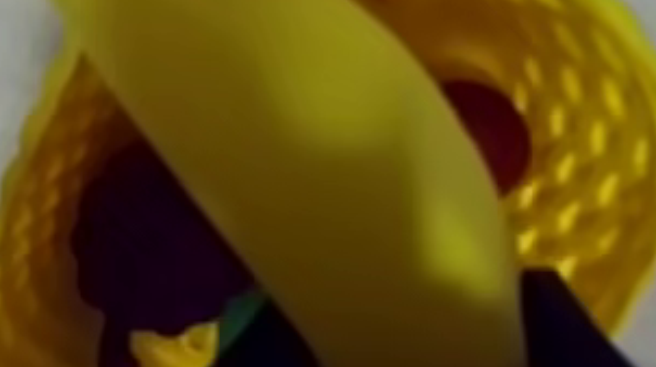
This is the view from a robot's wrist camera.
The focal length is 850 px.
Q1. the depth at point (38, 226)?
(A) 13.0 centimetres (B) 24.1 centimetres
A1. (B)

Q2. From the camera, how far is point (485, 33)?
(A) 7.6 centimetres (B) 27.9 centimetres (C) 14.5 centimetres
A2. (B)

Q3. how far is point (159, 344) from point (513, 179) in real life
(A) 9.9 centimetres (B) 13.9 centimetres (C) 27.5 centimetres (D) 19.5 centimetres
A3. (B)

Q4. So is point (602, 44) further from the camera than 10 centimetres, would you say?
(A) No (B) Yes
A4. (B)

